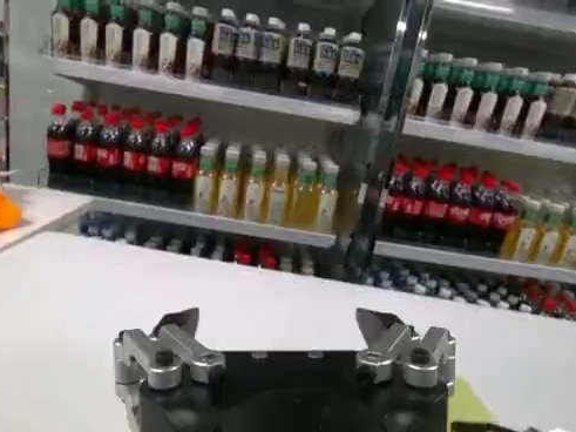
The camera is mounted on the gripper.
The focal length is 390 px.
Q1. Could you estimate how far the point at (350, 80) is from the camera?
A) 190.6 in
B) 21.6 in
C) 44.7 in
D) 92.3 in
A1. C)

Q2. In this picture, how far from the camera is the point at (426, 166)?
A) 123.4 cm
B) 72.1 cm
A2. A)

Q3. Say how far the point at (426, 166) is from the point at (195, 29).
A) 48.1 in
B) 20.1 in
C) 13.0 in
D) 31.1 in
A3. D)

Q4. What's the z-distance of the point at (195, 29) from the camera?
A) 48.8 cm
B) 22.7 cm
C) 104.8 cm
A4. C)

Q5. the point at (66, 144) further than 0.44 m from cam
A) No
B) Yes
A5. B)

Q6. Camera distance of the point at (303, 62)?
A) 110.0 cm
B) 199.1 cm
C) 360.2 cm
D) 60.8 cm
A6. A)

